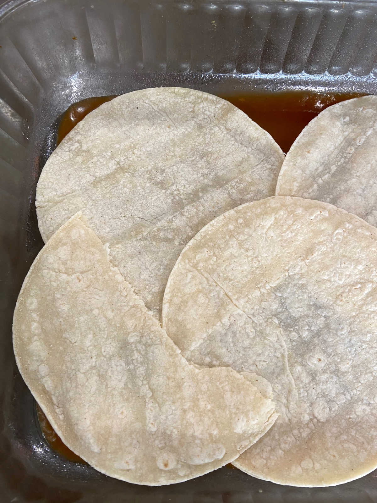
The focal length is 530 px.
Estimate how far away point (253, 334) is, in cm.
27.8
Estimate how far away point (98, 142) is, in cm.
31.5
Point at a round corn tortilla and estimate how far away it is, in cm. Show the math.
Position in the image: (123, 373)
Opposite edges: (27, 276), (218, 466)
Size in the image = √((218 − 27)² + (466 − 276)²) = 269 px
Physical size ≈ 14.0 cm
Distance from the camera = focal length × physical size ÷ size in the image = 530 × 14.0 ÷ 269 = 27.6 cm
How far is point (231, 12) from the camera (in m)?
0.326
